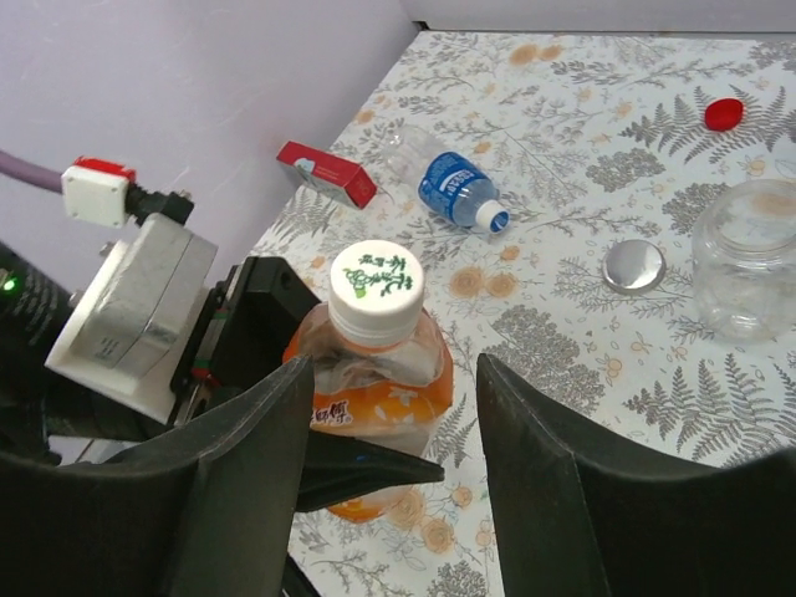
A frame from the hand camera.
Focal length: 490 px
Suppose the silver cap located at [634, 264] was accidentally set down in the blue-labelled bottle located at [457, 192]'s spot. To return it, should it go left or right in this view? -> right
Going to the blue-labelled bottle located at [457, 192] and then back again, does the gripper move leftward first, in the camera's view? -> no
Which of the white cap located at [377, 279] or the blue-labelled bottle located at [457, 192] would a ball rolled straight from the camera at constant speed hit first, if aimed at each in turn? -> the white cap
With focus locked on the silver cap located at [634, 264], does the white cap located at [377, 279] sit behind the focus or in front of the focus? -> in front of the focus
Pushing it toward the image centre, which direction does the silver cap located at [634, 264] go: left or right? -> left
